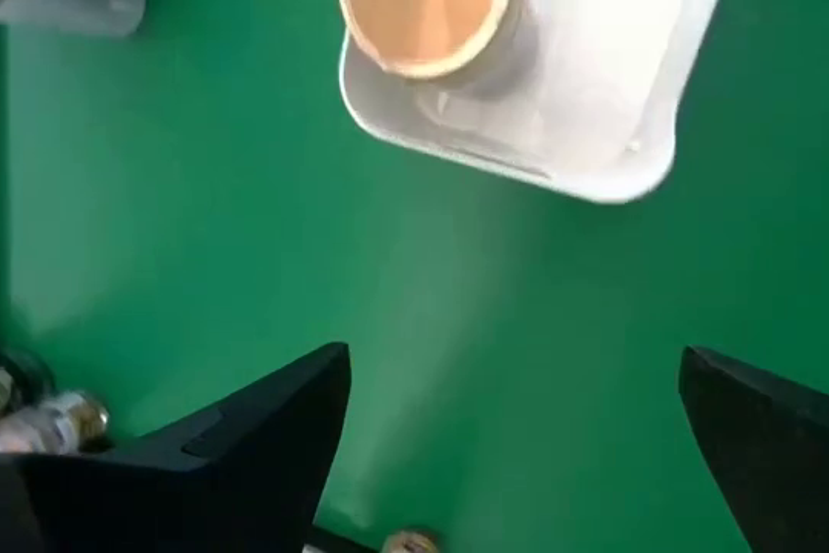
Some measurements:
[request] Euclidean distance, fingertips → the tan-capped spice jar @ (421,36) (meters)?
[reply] 0.11
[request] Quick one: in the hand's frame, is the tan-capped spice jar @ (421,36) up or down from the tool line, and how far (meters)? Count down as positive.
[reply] -0.08
